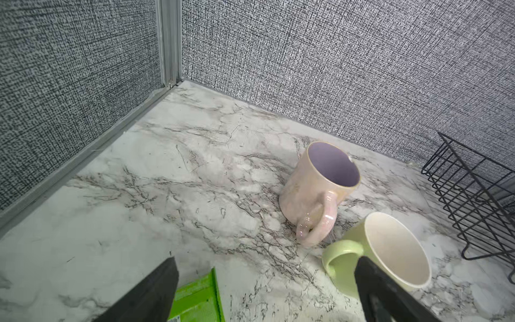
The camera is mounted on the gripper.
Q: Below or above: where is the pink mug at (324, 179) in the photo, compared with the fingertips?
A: The pink mug at (324, 179) appears above the fingertips in the photo.
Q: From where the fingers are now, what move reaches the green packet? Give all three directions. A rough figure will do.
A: The green packet is 7 centimeters to the left, 12 centimeters down and 5 centimeters forward.
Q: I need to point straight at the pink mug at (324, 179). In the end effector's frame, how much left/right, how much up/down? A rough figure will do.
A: The sideways and vertical offset from the gripper's axis to the pink mug at (324, 179) is 8 centimeters to the right and 3 centimeters down.
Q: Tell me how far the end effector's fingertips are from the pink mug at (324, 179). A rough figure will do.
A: approx 16 centimeters
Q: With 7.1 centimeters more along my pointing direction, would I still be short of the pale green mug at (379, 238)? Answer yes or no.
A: Yes.
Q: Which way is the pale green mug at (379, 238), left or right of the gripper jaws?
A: The answer is right.
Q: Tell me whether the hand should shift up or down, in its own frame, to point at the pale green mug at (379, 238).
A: For pointing at the pale green mug at (379, 238), the required vertical shift in the gripper frame is down.
